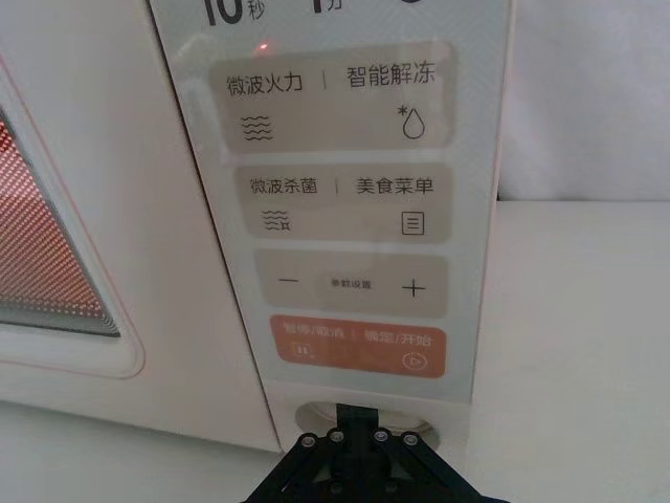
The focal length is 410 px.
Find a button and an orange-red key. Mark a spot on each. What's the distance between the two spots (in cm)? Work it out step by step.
Button: at (361, 429), depth: about 14.4 cm
Orange-red key: at (356, 347), depth: about 13.7 cm
Difference across the image: about 3.0 cm
Depth difference = 14.4 - 13.7 = 0.7 cm
Straight-line distance = sqrt(difference across the image^2 + depth difference^2) = sqrt(3.0^2 + 0.7^2) = 3.1 cm
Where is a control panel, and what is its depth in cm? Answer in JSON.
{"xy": [345, 210], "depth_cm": 11.0}
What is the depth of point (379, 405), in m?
0.158
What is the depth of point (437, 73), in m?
0.087
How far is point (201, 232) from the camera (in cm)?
12.7
